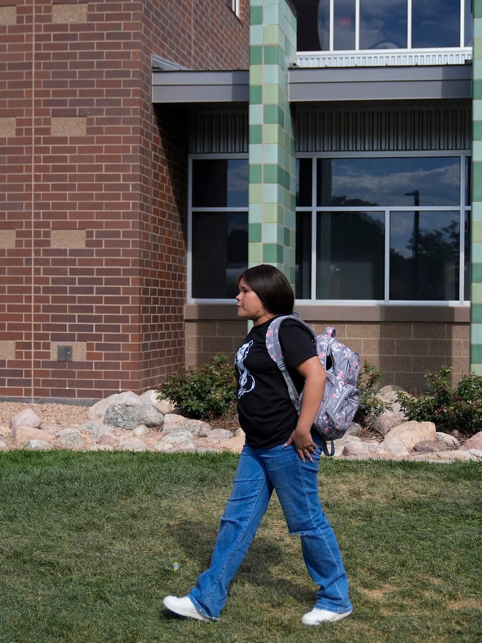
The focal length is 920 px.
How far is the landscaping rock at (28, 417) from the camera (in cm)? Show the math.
Opposite edges: (11, 420), (42, 420)
True span ≈ 34.6 cm
Span in the image = 42 − 11 = 31 px
Depth = focal length × true span ÷ span in the image = 920 × 34.6 ÷ 31 = 1026.8 cm
